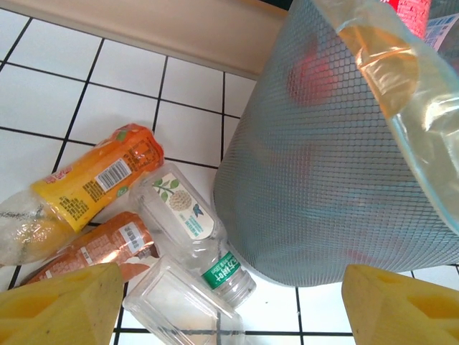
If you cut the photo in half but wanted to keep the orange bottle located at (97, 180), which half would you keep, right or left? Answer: left
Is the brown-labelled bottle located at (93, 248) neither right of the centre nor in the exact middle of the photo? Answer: yes
